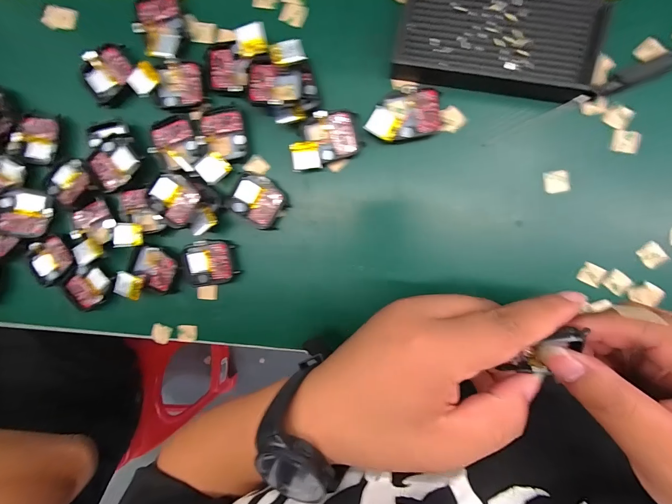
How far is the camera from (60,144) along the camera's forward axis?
0.869 feet

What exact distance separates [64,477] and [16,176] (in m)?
0.33

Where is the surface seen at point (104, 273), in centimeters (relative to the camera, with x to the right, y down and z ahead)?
(-20.9, 1.9, 27.6)

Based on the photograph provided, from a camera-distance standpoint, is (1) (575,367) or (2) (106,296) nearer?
(1) (575,367)

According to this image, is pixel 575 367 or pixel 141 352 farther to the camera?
pixel 141 352

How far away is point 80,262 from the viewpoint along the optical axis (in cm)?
25.7

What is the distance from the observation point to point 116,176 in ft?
0.82

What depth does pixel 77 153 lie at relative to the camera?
0.866ft

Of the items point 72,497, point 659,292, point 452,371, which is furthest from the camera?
point 72,497

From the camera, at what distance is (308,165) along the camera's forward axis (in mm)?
239

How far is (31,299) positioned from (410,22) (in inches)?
15.92

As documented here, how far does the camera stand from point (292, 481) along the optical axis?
186mm

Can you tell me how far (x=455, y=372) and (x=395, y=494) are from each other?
9.3 cm

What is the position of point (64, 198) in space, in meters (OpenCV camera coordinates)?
(-0.232, -0.046, 0.262)

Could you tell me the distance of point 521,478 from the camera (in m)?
0.20

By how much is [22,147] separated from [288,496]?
35.3cm

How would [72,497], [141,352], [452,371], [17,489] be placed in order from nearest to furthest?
1. [452,371]
2. [17,489]
3. [72,497]
4. [141,352]

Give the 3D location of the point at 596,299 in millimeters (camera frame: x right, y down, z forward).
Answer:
(207, 37, 243)

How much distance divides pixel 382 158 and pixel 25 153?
31.0cm

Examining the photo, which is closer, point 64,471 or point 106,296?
point 106,296

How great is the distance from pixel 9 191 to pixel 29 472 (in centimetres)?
28.9

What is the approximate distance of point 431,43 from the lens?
22.3cm

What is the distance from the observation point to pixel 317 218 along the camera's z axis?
0.26 m
